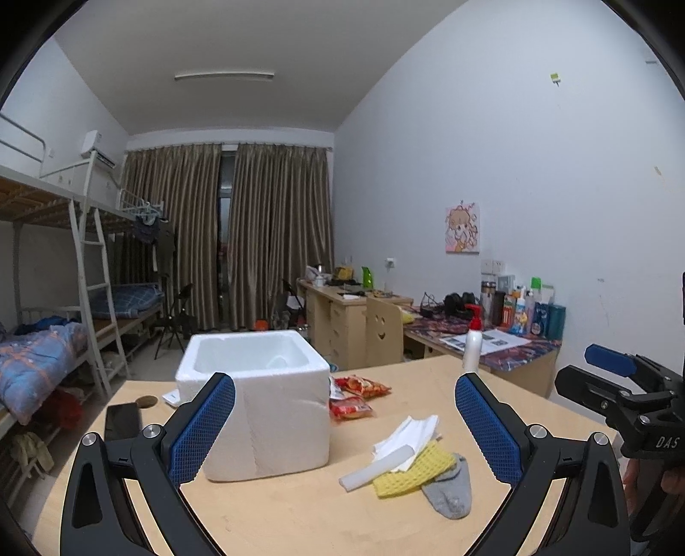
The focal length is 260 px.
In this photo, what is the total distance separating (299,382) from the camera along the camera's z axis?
0.283m

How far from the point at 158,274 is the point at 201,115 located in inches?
91.18

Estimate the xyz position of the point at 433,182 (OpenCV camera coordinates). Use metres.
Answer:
(0.638, -0.825, 1.695)

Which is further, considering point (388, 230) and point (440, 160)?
point (388, 230)

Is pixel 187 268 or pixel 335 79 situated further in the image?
pixel 187 268

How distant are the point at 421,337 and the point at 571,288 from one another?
732 millimetres

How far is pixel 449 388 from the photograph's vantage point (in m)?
0.556

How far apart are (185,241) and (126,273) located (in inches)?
41.85

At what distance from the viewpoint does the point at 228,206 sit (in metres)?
3.442

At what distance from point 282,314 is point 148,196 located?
105.17 inches

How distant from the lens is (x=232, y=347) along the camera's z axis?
0.395 m

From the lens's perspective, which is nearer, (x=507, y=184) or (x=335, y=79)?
(x=507, y=184)

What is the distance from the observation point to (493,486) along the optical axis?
0.246 meters

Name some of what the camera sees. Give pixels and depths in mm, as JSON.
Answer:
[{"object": "open white foam box", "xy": [257, 398], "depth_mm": 264}, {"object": "grey sock", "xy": [450, 488], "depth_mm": 255}, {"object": "wooden table", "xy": [300, 513], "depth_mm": 228}, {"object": "white pump bottle", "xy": [473, 342], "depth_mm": 502}, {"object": "white foam strip", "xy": [377, 468], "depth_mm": 293}, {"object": "yellow waffle cloth", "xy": [413, 471], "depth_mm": 280}]

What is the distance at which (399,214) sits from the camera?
2.154 meters

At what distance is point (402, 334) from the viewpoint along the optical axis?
106.6 cm

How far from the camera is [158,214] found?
2.285 m

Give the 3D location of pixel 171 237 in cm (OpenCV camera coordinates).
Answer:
(-232.6, -81.0, 294.5)
